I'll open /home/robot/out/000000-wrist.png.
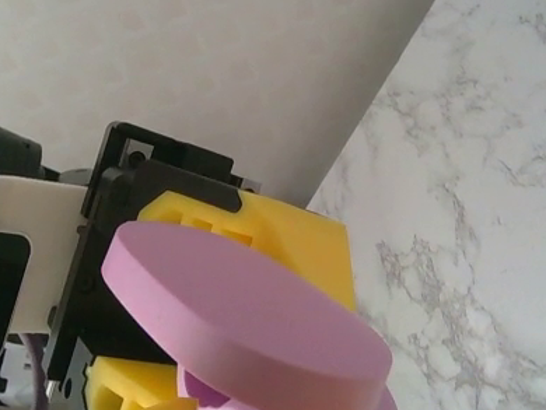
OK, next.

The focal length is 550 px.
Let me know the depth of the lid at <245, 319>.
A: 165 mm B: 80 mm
B
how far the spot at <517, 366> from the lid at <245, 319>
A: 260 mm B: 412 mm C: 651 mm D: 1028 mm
B
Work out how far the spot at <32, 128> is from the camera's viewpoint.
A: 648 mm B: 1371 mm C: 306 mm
A
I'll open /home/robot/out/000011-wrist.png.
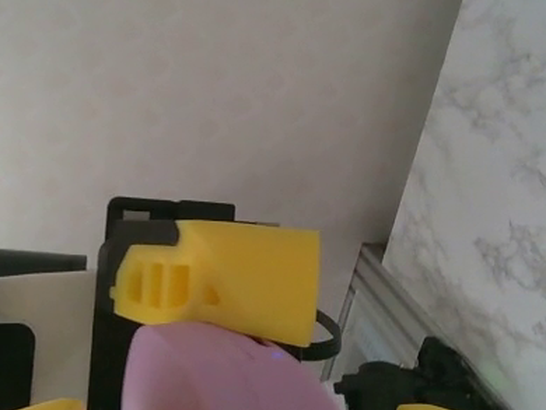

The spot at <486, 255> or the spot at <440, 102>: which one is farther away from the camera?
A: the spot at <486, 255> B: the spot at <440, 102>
B
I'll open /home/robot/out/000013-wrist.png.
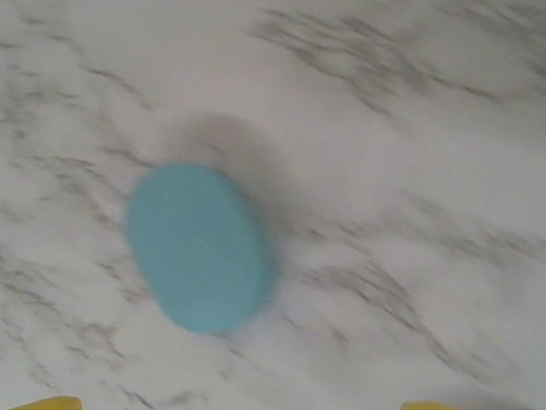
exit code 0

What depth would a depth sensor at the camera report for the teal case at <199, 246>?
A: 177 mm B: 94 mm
A
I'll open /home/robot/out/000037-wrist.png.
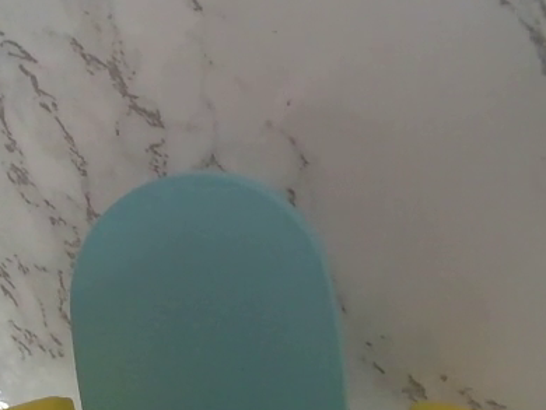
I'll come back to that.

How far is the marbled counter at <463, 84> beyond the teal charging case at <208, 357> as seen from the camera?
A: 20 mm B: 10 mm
A
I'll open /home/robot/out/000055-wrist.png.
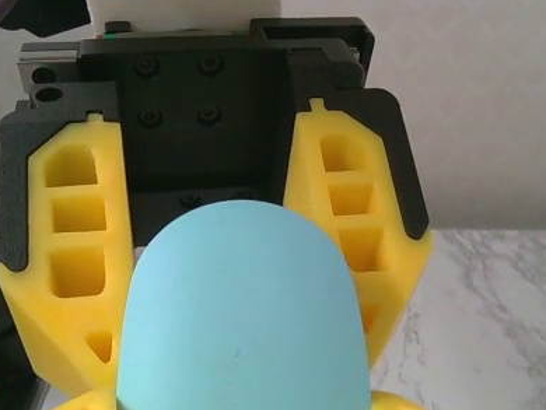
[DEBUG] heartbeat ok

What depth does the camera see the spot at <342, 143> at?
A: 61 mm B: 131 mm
B
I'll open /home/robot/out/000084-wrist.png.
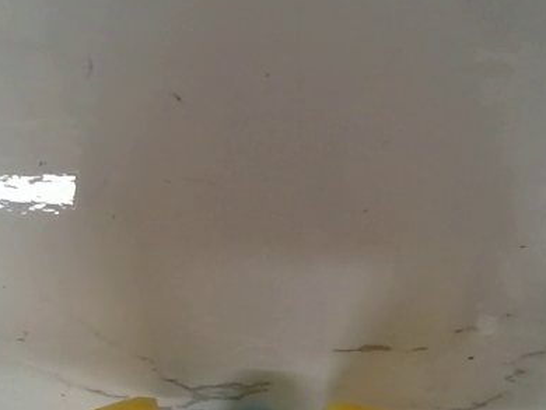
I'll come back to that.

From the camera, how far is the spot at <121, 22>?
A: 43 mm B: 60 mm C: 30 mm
B
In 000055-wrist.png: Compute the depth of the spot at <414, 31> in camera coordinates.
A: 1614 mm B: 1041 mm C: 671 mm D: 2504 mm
C
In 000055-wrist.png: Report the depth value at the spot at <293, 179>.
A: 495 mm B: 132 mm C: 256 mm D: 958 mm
B
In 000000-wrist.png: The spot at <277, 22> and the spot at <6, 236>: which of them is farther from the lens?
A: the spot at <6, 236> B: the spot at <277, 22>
B
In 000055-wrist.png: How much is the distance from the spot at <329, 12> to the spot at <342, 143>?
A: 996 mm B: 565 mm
B
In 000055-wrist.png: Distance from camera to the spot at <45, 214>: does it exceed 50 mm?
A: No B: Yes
B
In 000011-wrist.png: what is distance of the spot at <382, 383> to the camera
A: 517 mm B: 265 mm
A
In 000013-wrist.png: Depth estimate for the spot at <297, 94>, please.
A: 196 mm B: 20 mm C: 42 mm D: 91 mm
A
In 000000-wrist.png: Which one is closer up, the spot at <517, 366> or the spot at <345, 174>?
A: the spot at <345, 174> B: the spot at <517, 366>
B
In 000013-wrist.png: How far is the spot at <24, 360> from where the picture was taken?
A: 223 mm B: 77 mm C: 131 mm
A
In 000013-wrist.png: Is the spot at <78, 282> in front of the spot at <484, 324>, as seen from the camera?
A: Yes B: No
B
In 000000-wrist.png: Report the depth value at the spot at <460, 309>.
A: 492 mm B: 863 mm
A
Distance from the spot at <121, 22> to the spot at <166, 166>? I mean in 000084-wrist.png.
18 mm
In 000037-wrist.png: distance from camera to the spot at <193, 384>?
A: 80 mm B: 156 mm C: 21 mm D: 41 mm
A
